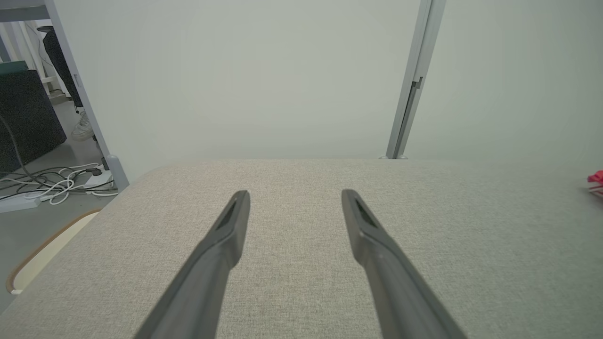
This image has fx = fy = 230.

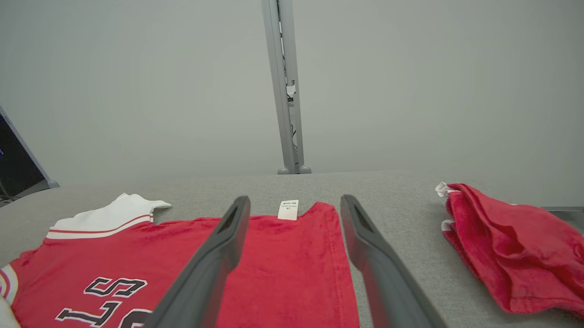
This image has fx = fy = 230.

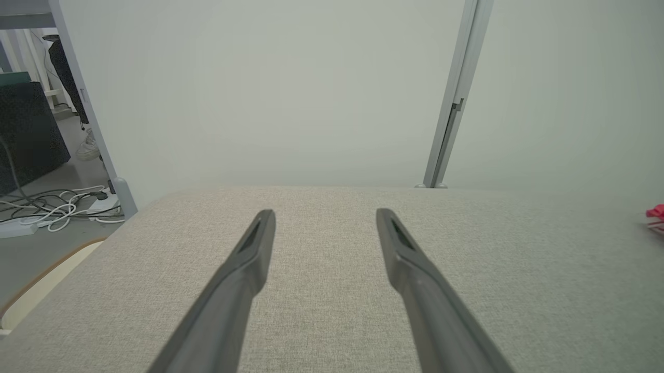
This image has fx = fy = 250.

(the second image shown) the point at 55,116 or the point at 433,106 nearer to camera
The point at 433,106
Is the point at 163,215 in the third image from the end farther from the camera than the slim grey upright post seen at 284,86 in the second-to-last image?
No
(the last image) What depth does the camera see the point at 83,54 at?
Roughly 58.9 centimetres
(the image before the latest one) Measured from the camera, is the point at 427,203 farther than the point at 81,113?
No
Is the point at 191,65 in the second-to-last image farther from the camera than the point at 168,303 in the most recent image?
Yes
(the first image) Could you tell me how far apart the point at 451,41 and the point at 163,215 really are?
Roughly 83.6 centimetres
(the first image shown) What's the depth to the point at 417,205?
Roughly 35.2 centimetres
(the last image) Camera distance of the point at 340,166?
Roughly 77.9 centimetres
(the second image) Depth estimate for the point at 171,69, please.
Roughly 64.0 centimetres
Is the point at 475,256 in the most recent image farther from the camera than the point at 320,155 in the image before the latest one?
No
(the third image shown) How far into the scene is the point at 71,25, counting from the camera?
Roughly 55.4 centimetres
